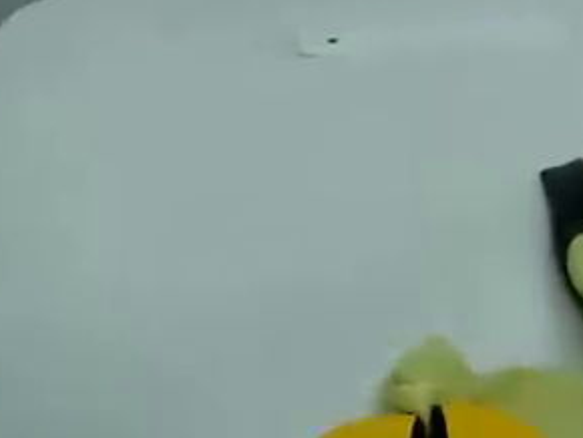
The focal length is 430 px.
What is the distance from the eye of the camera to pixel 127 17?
0.467m

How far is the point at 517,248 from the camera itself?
0.175 m

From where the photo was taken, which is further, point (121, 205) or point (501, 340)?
point (121, 205)

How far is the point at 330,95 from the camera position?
28.0 centimetres

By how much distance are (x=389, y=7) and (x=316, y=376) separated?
0.396m

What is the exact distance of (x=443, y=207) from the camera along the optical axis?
19.8 centimetres

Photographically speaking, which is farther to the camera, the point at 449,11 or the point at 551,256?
the point at 449,11

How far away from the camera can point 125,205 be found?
0.222m

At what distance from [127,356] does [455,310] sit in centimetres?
13.6

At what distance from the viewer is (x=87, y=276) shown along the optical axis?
192mm

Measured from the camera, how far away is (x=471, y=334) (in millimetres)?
150

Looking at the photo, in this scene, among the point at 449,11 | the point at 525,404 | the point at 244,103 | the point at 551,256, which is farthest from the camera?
the point at 449,11

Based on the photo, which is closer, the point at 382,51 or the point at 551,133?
the point at 551,133

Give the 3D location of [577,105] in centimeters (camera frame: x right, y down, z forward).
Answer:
(21.0, -8.9, 26.0)

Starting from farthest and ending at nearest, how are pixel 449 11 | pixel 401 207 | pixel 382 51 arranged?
pixel 449 11 > pixel 382 51 > pixel 401 207

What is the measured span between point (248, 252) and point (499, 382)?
0.387 ft

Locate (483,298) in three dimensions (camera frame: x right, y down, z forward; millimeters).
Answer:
(77, 33, 160)

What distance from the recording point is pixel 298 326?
0.535 ft

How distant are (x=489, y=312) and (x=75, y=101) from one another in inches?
13.38

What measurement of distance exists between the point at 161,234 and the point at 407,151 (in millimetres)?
139

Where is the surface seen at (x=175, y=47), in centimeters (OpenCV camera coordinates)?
(-11.7, -15.4, 36.8)

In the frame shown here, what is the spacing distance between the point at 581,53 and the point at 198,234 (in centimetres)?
39.2

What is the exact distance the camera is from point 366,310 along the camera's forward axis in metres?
0.164
